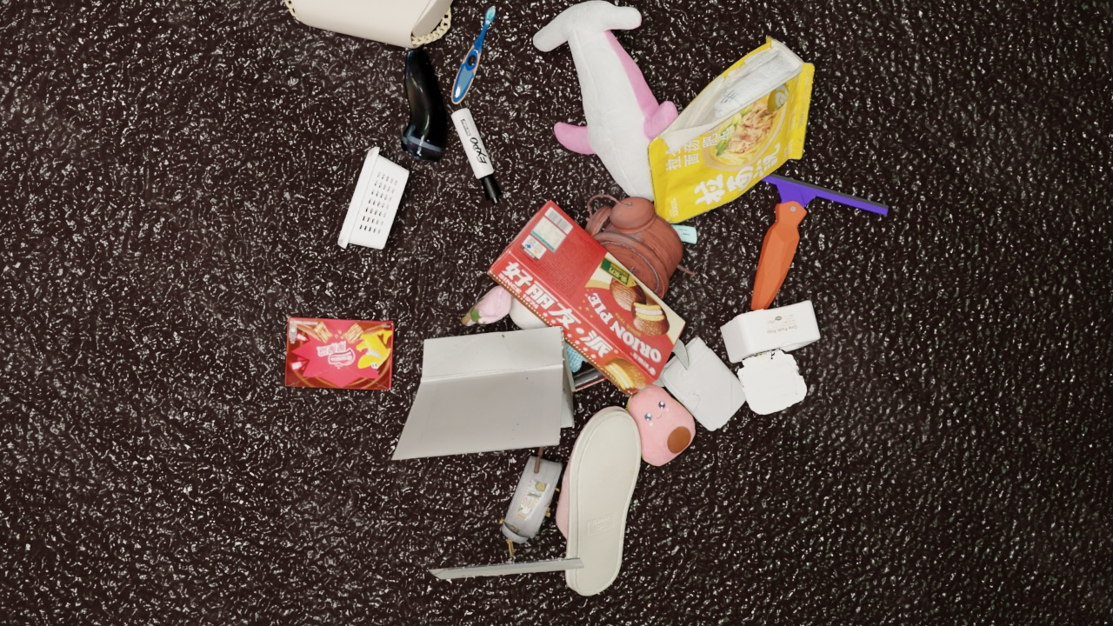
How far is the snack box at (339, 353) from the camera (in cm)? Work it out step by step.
Endpoints: (286, 352), (392, 355)
Actual size ≈ 13.7 cm
Size in pixels = √((392 − 286)² + (355 − 352)²) = 106 px
Focal length ≈ 800 px
Distance = focal length × actual size / size in pixels = 800 × 13.7 / 106 = 103.4 cm
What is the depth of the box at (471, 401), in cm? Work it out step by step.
Endpoints: (398, 441), (573, 424)
Actual size ≈ 19.3 cm
Size in pixels = √((573 − 398)² + (441 − 424)²) = 176 px
Distance = focal length × actual size / size in pixels = 800 × 19.3 / 176 = 87.7 cm
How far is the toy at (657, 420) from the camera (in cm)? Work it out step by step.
Endpoints: (650, 385), (672, 460)
Actual size ≈ 10.6 cm
Size in pixels = √((672 − 650)² + (460 − 385)²) = 78 px
Distance = focal length × actual size / size in pixels = 800 × 10.6 / 78 = 108.7 cm
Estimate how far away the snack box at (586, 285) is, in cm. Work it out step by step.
Endpoints: (516, 235), (664, 365)
Actual size ≈ 24.1 cm
Size in pixels = √((664 − 516)² + (365 − 235)²) = 197 px
Distance = focal length × actual size / size in pixels = 800 × 24.1 / 197 = 97.9 cm
